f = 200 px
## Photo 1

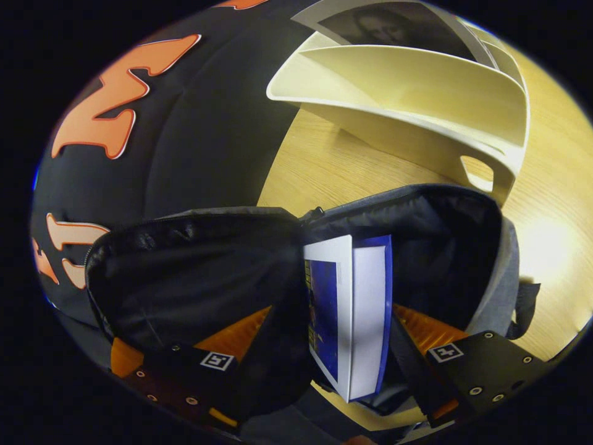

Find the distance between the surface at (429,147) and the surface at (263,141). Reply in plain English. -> The 3D distance between the surface at (429,147) and the surface at (263,141) comes to 444 millimeters.
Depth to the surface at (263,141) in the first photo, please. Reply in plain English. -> The depth of the surface at (263,141) in the first photo is 475 millimeters.
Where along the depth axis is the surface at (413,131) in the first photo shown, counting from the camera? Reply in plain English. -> The camera's distance to the surface at (413,131) in the first photo shown comes out to 100 millimeters.
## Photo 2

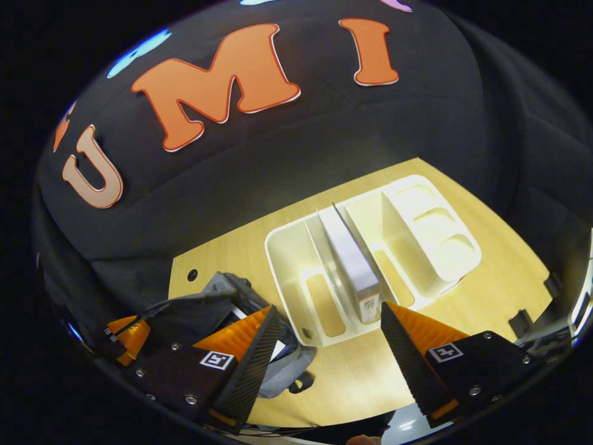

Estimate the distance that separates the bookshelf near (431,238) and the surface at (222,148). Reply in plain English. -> The distance separating the bookshelf near (431,238) and the surface at (222,148) is roughly 508 millimeters.
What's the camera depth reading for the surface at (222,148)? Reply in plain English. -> In camera coordinates, the surface at (222,148) has a depth of 446 millimeters.
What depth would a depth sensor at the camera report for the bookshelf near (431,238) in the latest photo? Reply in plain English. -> The camera's distance to the bookshelf near (431,238) in the latest photo comes out to 269 millimeters.
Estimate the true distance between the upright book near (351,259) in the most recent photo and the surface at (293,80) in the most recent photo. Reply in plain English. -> distance from the upright book near (351,259) in the most recent photo to the surface at (293,80) in the most recent photo is roughly 441 millimeters
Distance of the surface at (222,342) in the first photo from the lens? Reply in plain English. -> The scene depth at the surface at (222,342) in the first photo is 88 millimeters.
